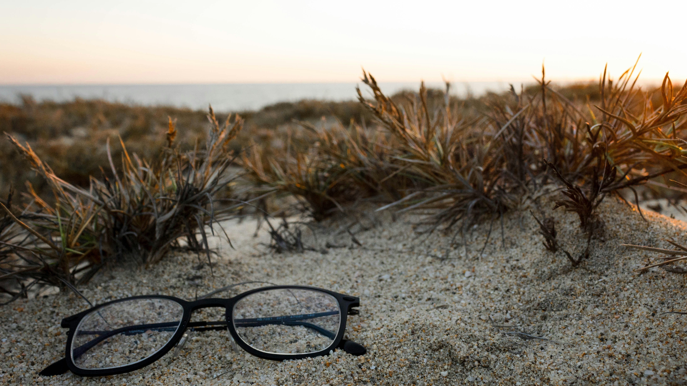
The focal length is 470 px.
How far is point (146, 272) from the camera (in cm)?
25.4
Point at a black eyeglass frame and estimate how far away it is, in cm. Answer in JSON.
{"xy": [185, 324], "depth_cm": 21.1}
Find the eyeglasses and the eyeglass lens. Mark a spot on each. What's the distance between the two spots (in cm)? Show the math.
Eyeglasses: pixel (171, 322), depth ≈ 21.8 cm
Eyeglass lens: pixel (125, 333), depth ≈ 21.3 cm
Gap in the image plane ≈ 2.0 cm
Depth gap = 21.8 - 21.3 = 0.5 cm
Total distance = √(gap in the image plane² + depth gap²) = √(2.0² + 0.5²) = 2.1 cm
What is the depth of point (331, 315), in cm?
21.8
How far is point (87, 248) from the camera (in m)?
0.25
